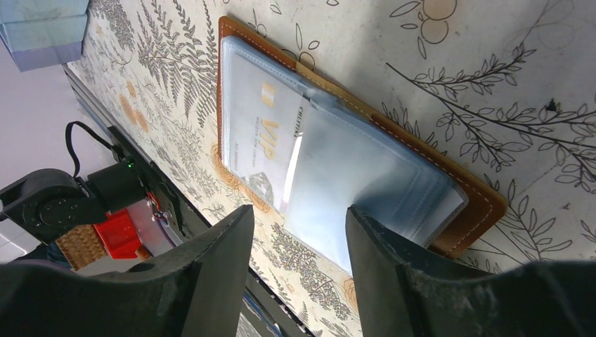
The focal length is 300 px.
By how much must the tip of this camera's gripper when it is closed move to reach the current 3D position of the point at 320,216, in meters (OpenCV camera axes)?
(0.012, 0.006, 0.018)

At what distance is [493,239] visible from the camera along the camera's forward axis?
0.112 metres

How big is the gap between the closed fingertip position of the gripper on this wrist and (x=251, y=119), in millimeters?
58

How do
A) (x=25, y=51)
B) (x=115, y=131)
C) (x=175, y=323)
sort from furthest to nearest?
(x=115, y=131), (x=25, y=51), (x=175, y=323)

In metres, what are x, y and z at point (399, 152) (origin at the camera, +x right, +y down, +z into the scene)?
(0.038, -0.008, 0.116)

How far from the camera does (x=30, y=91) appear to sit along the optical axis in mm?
544

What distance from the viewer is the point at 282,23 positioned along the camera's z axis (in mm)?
138

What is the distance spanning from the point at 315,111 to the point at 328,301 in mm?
153

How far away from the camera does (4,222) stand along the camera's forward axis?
33.3 centimetres

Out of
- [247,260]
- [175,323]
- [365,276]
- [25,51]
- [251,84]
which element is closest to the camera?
[175,323]

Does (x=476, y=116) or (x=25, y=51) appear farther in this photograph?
(x=25, y=51)

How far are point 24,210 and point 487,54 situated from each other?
45.1cm

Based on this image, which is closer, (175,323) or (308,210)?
(175,323)

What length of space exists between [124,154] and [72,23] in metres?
0.193

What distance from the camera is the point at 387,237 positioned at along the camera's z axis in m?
0.097

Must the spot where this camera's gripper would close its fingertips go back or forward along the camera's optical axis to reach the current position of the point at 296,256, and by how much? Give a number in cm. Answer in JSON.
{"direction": "forward", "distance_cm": 8.1}

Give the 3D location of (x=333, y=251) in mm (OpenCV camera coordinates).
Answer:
(19, 46, 175)

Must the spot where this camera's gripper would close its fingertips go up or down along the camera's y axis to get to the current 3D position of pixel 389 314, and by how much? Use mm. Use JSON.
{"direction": "down", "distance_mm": 18}

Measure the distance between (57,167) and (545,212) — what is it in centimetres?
82.3

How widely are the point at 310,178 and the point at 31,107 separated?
65.8cm

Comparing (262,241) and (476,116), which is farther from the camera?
(262,241)

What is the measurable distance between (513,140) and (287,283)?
0.216 m

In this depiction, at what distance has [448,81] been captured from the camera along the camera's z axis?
99mm

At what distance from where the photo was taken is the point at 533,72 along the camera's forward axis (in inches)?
3.23

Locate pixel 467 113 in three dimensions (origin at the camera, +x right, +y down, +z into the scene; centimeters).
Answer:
(5.4, -1.9, 9.9)

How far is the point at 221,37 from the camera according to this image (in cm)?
16.6

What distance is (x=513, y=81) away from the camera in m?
0.086
